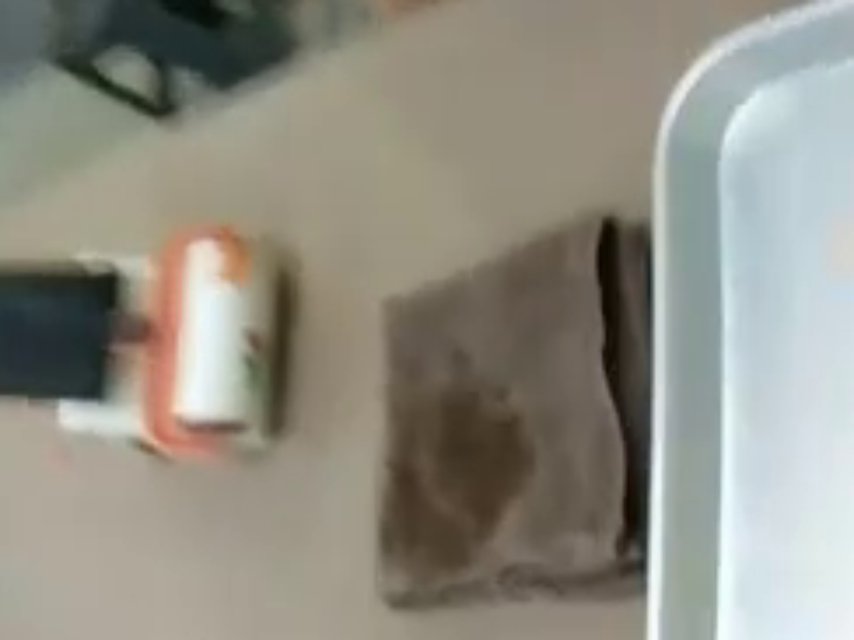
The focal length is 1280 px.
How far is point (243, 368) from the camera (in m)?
0.703
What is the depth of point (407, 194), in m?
0.671
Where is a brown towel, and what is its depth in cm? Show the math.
Position in the image: (519, 358)
Endpoints: (510, 592), (520, 250)
Span in the image = √((520 - 510)² + (592 - 250)²) = 342 px
True span ≈ 15.3 cm
Distance = focal length × true span / span in the image = 1280 × 15.3 / 342 = 57.3 cm
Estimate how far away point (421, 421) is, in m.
0.603
